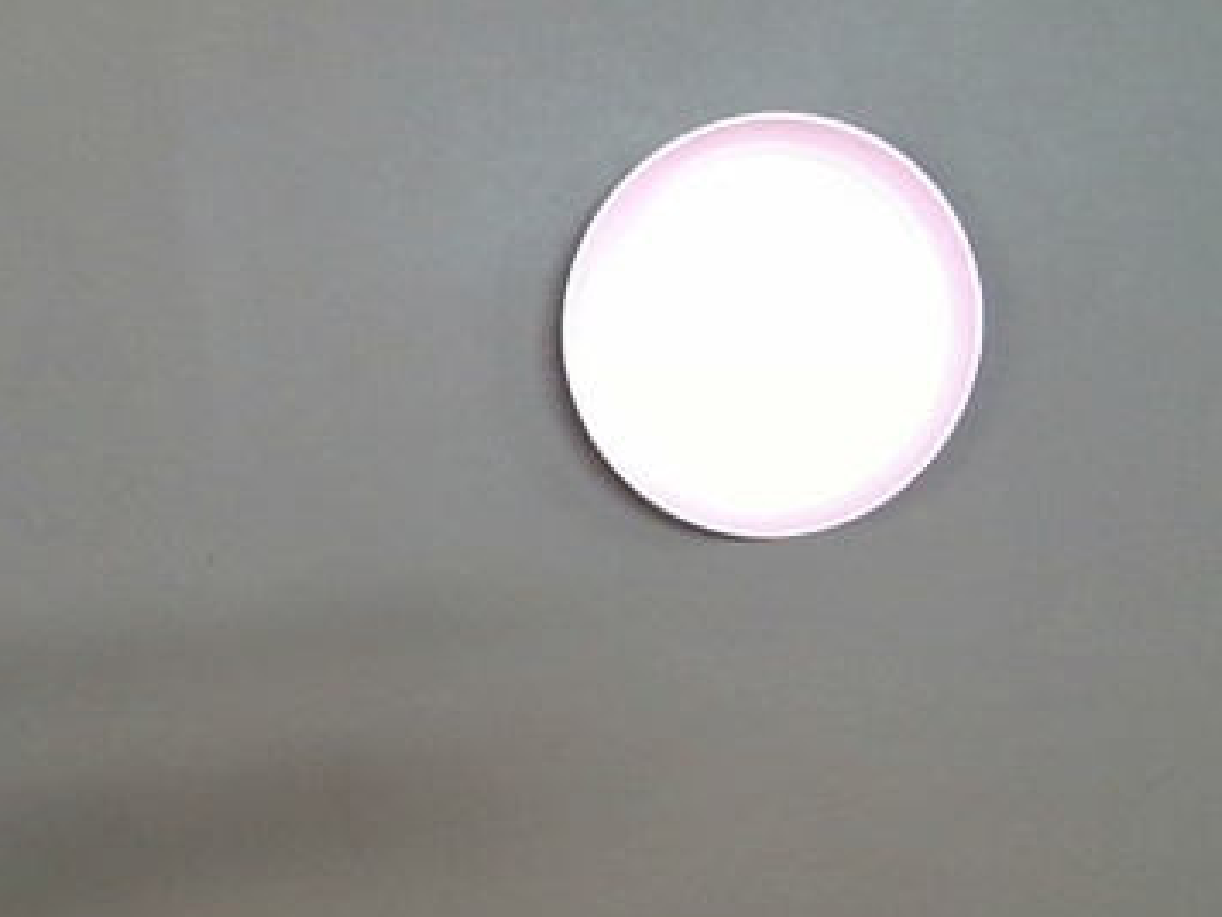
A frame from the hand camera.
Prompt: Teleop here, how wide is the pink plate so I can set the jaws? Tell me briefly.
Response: I'd say 19.9 cm.

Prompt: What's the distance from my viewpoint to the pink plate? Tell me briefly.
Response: It's about 63.7 cm away.

